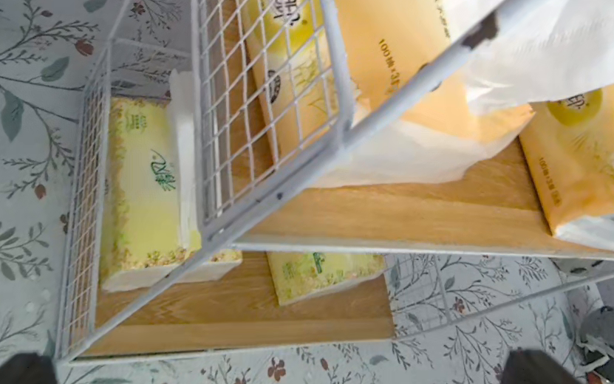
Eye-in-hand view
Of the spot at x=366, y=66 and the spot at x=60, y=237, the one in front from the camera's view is the spot at x=366, y=66.
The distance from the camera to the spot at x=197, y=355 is 15.8 inches.
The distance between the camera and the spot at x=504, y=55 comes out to 6.7 inches.
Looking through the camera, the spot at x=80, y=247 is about 13.9 inches away.
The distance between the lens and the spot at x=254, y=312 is 16.9 inches.
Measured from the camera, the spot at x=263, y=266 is 17.6 inches away.
